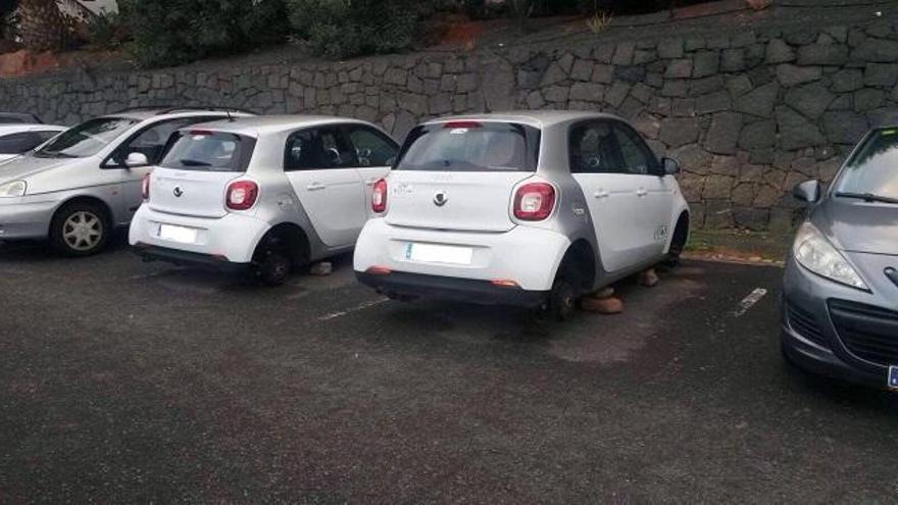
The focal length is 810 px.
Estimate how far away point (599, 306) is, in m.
6.27
